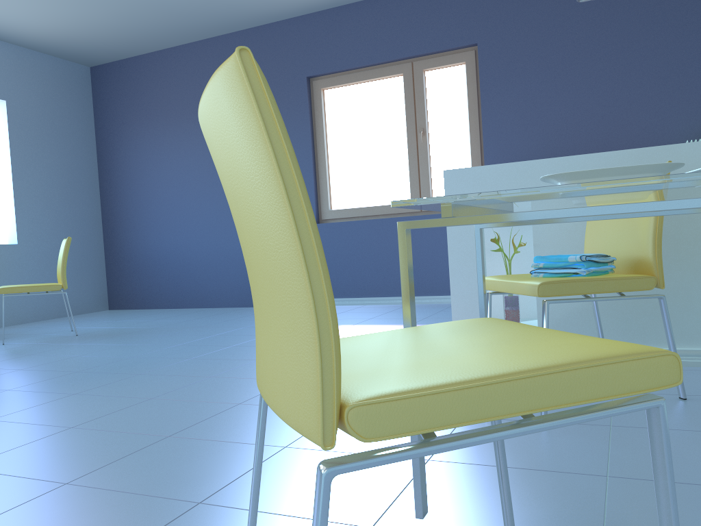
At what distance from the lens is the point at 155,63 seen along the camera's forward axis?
5.87 metres

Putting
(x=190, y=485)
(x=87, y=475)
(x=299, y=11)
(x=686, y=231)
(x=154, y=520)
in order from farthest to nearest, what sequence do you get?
(x=299, y=11) → (x=686, y=231) → (x=87, y=475) → (x=190, y=485) → (x=154, y=520)

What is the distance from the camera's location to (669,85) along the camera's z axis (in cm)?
409

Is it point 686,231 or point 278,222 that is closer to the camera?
point 278,222

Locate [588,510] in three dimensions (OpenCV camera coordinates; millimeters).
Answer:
(438, 456, 1119)

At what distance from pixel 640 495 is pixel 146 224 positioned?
18.2 ft

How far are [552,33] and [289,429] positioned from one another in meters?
3.77

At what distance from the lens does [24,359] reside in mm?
3367

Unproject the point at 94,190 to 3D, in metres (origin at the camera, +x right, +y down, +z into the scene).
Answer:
(-2.61, -0.74, 6.20)

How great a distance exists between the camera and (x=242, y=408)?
201cm

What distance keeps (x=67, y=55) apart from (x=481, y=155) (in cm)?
406

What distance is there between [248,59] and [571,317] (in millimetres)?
2075

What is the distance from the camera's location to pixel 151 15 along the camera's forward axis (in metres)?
4.99

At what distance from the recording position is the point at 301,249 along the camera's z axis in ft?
1.81

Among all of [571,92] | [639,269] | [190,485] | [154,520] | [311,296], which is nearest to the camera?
[311,296]

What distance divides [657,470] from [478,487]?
623 millimetres

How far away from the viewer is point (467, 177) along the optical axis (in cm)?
248

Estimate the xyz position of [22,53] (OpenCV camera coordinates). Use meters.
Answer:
(-2.98, -1.91, 5.52)

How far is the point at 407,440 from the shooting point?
1.58 m

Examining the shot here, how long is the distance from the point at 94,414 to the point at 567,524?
5.20 ft

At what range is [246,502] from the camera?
125cm

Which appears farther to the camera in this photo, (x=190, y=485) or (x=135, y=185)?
(x=135, y=185)

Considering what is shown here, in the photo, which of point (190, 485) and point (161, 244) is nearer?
point (190, 485)
